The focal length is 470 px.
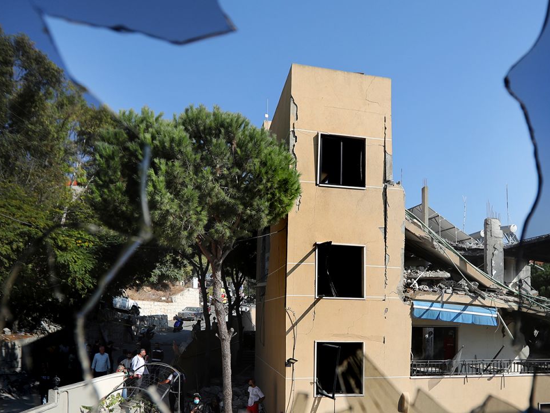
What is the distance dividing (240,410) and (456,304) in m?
5.58

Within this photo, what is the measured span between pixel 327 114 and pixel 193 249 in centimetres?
710

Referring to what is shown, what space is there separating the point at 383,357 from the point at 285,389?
7.20ft

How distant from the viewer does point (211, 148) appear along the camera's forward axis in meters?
9.56

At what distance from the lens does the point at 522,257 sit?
2.56 meters

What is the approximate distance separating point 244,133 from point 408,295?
5117 mm

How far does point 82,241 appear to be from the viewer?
13.1 metres

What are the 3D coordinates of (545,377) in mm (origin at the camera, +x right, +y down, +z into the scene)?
(1821, 1146, 3157)

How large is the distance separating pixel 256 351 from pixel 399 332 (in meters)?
5.42

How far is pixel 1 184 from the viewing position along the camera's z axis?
3.89 m

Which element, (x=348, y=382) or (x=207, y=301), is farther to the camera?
(x=207, y=301)

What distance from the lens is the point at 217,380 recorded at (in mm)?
15035

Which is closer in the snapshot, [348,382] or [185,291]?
[348,382]

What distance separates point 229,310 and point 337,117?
10820 millimetres

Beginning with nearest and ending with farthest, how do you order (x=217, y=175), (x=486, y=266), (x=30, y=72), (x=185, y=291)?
1. (x=30, y=72)
2. (x=217, y=175)
3. (x=486, y=266)
4. (x=185, y=291)

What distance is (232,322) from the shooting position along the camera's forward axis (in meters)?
19.8

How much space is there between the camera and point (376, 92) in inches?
427

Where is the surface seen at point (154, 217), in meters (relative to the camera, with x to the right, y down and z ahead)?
(-2.27, 0.21, 8.79)

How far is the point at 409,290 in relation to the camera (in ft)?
34.9

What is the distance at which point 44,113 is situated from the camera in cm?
328

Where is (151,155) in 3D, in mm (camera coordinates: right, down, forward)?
(-2434, -1011, 9169)

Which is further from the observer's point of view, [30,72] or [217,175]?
[217,175]

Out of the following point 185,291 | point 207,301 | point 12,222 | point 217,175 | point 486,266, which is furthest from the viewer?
point 185,291
